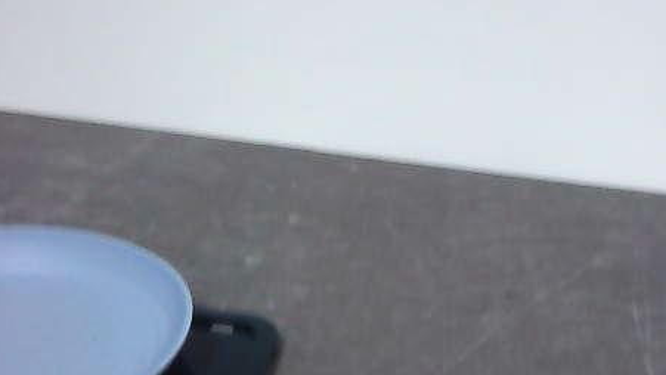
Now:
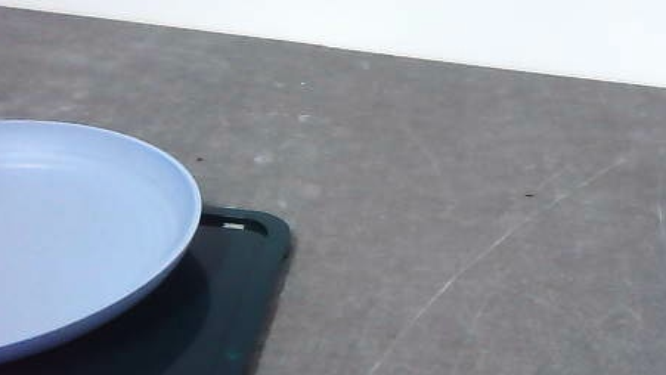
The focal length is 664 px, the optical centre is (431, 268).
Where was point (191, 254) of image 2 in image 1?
[181, 359]
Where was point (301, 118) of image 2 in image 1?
[291, 221]
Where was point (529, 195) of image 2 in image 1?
[509, 296]
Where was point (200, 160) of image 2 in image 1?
[191, 263]
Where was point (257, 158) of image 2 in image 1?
[247, 260]
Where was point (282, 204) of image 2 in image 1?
[271, 306]
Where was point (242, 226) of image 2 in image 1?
[231, 329]
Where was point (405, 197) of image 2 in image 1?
[390, 297]
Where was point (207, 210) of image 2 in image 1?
[197, 314]
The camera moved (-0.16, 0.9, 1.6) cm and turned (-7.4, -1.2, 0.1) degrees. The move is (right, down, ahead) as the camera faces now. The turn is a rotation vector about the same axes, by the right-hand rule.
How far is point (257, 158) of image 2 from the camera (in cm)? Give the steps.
Same point in image 1: (247, 260)
Lens distortion: small
Corrected for the turn = (247, 260) rotated by (7.4, 1.2, -0.1) degrees = (260, 174)
Disparity in y = 174 − 158 = 16 px
Pixels from centre = 174 − 268 = -94 px
Depth = (focal length × move down − pixels from centre × move ahead) / disparity = (664 × 0.9 − (-94) × 1.6) / 16 = (597.6 − (-150.4)) / 16 = 748 / 16 = 46.8 cm
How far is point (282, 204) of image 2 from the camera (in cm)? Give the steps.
Same point in image 1: (271, 306)
Lens distortion: small
Corrected for the turn = (271, 306) rotated by (7.4, 1.2, -0.1) degrees = (286, 220)
Disparity in y = 220 − 204 = 16 px
Pixels from centre = 220 − 268 = -48 px
Depth = (focal length × move down − pixels from centre × move ahead) / disparity = (664 × 0.9 − (-48) × 1.6) / 16 = (597.6 − (-76.8)) / 16 = 674.4 / 16 = 42.1 cm
